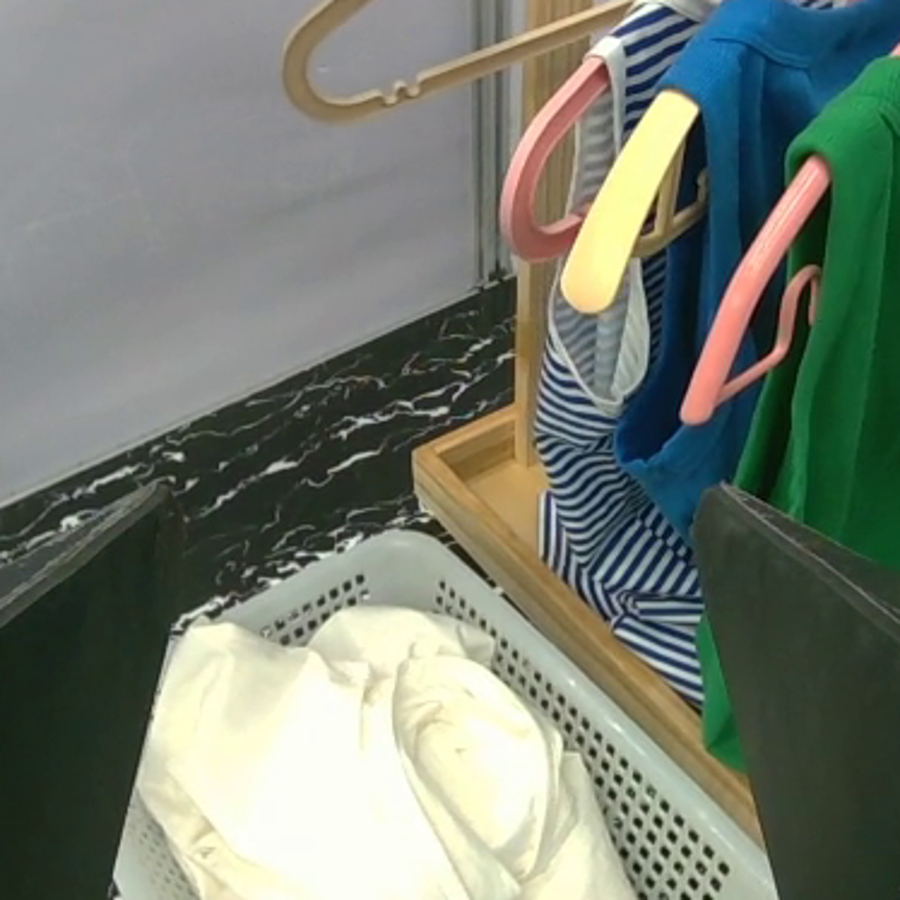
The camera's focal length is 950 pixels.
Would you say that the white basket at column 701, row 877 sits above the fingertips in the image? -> no
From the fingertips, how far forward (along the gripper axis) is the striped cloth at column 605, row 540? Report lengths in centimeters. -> 21
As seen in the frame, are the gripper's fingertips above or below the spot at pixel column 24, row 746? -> above
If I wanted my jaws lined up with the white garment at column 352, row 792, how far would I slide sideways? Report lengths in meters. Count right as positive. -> -0.04
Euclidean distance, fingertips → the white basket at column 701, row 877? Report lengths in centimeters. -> 44
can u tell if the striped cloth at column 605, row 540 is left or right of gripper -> right
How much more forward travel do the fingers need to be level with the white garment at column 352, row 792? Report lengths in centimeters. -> 7
